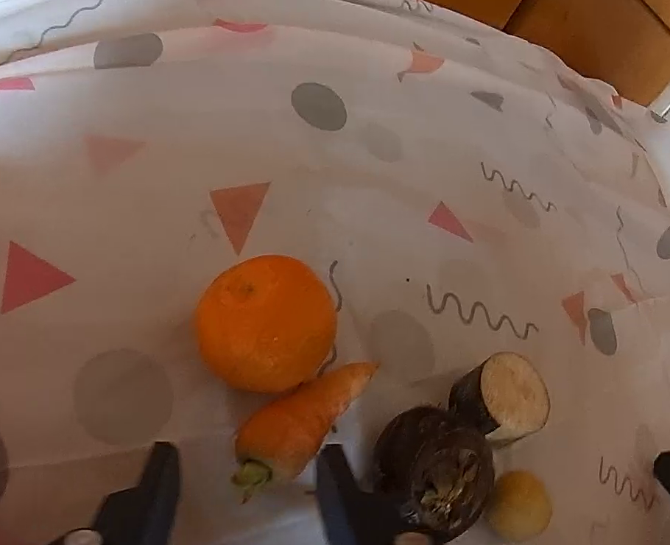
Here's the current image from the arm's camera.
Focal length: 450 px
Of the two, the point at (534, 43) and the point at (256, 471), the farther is the point at (534, 43).
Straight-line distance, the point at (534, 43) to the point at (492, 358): 428 millimetres.
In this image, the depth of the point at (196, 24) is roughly 222 millimetres.
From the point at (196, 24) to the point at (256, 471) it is 232 millimetres.
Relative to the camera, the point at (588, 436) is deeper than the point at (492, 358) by 32 millimetres.
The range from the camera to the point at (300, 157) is 201 millimetres.
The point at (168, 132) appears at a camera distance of 178 millimetres.
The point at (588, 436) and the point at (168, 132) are 243 millimetres apart.
